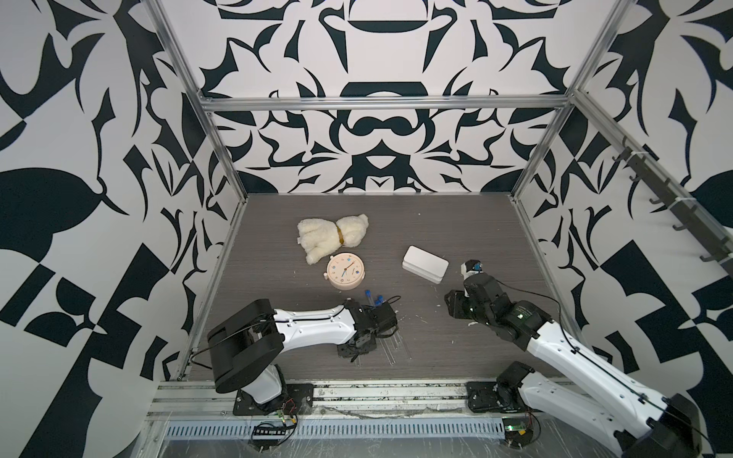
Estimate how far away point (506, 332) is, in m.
0.555
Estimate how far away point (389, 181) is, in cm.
122.6
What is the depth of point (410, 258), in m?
0.976
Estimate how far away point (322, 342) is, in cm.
54.5
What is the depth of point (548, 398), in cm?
58.6
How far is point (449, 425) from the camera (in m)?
0.723
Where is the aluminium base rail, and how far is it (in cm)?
(167, 399), 76.8 cm
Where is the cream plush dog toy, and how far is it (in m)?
(318, 237), 0.965 m
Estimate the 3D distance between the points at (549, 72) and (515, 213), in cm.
53.7
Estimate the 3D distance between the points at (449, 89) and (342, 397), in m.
0.968
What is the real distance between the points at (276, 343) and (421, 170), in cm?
92.5
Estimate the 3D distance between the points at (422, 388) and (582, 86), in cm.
101.5
